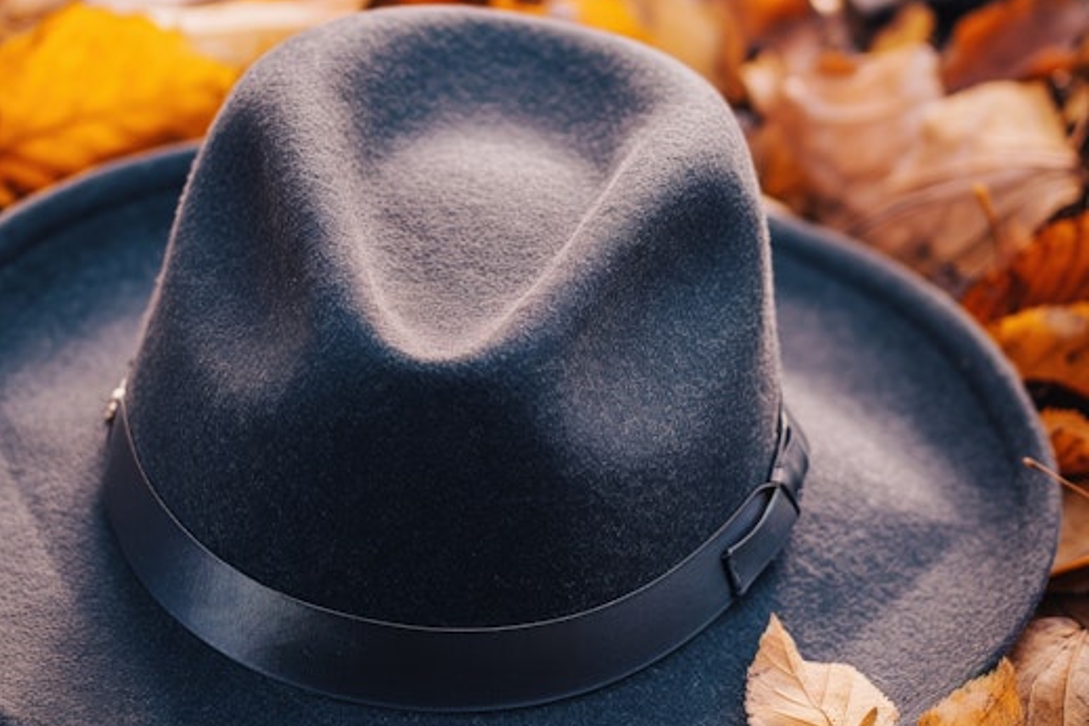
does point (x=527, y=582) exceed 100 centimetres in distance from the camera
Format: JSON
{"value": false}
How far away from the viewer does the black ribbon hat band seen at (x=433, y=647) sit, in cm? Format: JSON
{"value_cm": 67.2}
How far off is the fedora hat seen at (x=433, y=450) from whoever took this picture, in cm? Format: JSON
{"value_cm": 65.2}
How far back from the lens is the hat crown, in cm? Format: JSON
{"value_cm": 66.8}
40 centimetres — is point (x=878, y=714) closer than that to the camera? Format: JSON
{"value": false}
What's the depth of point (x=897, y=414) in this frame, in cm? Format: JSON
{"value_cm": 78.5}
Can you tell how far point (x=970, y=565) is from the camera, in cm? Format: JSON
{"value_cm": 73.6}
